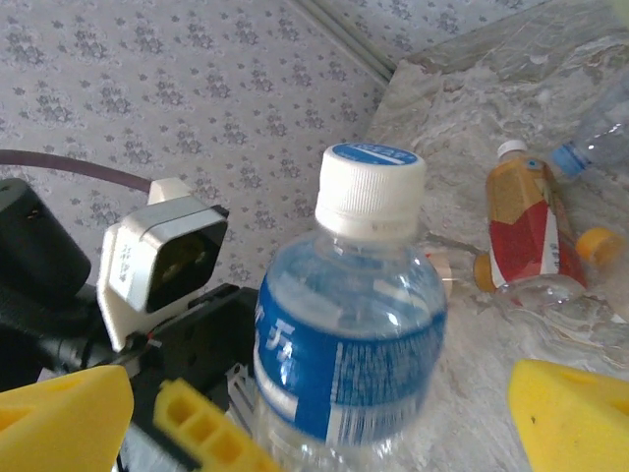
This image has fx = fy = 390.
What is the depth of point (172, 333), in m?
0.182
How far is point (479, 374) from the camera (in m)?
0.391
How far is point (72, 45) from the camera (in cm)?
58.0
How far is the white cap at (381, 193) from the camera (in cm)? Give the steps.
True size ≈ 3.1 cm
Endpoints: (319, 186), (422, 199)
Apparent size = sqrt((422 - 319)^2 + (199 - 186)^2) = 104 px
Distance = focal length * true size / apparent size = 390 * 3.1 / 104 = 11.6 cm
